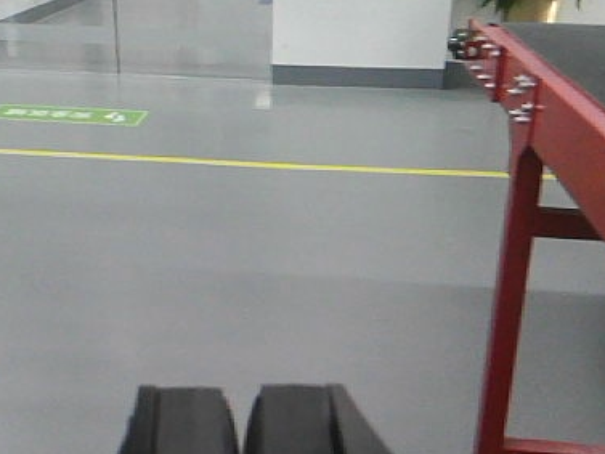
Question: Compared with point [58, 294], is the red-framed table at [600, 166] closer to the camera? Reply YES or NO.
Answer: YES

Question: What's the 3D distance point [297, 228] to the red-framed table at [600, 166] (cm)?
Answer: 162 cm

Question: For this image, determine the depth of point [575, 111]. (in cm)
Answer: 104 cm

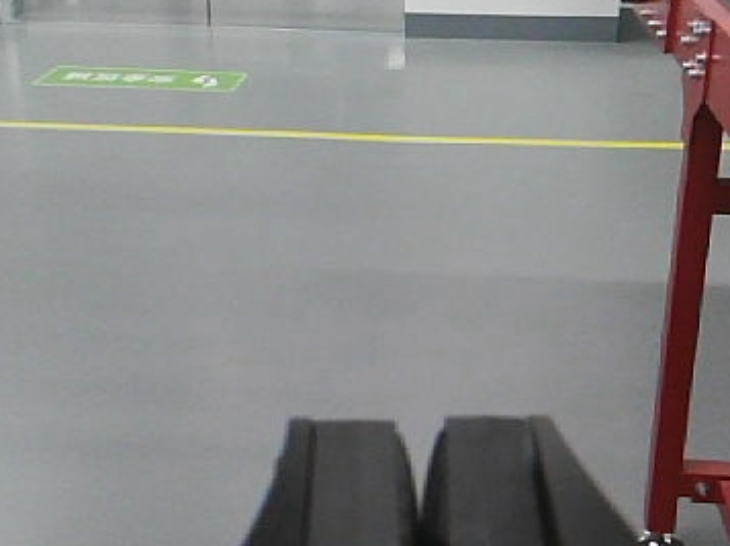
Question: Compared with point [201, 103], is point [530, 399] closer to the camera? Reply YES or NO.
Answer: YES

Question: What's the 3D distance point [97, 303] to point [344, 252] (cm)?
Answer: 55 cm

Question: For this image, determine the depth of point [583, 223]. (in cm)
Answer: 249 cm

